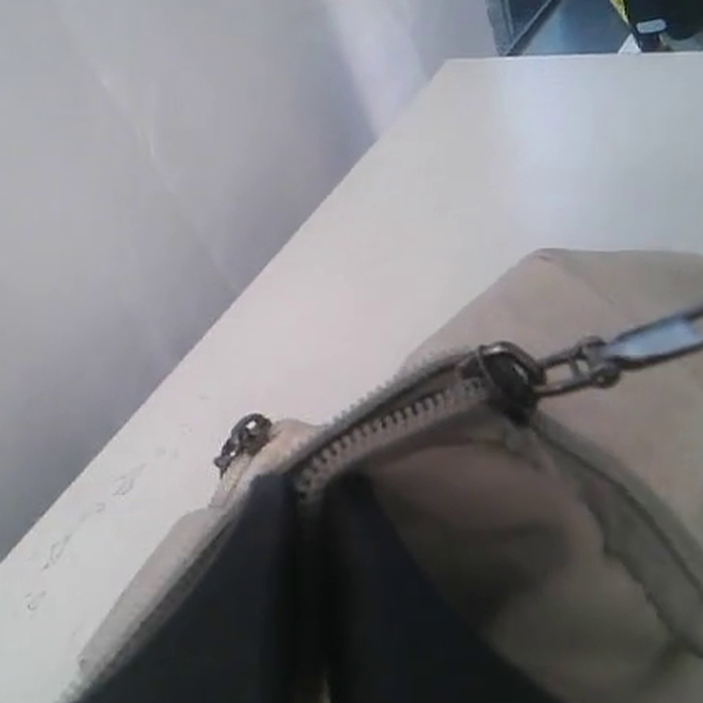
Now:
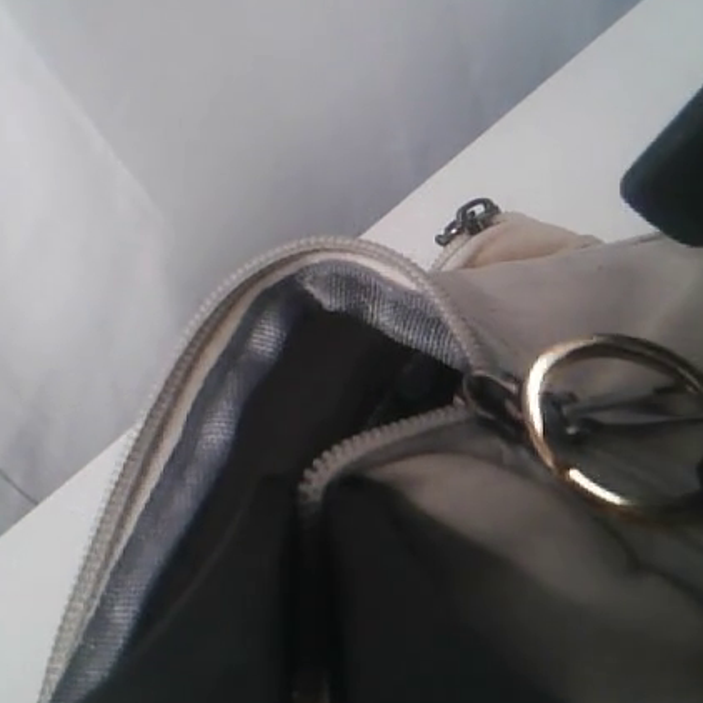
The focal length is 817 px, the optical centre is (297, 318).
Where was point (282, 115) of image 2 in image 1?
[15, 322]
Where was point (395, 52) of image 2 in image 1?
[124, 246]
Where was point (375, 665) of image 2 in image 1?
on the gripper
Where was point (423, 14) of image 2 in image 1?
[144, 208]
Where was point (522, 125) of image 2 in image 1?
[262, 292]
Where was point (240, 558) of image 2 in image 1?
on the gripper
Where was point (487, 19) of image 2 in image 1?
[208, 204]
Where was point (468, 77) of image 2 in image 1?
[203, 257]
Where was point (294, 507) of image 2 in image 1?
on the gripper
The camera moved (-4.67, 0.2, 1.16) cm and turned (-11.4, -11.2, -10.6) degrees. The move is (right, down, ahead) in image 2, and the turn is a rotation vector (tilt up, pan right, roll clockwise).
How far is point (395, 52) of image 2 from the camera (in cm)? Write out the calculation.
Same point in image 1: (124, 246)
Lens distortion: small
With the camera's turn undone = (124, 246) rotated by (11.4, 11.2, 10.6) degrees = (314, 64)
Disparity in x = 314 - 395 = -81 px
Pixels from centre = 314 - 297 = 17 px
Depth = (focal length * move right - pixels from centre * move ahead) / disparity = (817 * (-4.67) - 17 * 1.16) / (-81) = (-3815.39 - 19.72) / (-81) = -3835.11 / (-81) = 47.3 cm
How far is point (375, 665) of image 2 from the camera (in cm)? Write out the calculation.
Same point in image 1: it moves with the camera, so can't triangulate
Estimated depth ~ 7.1 cm
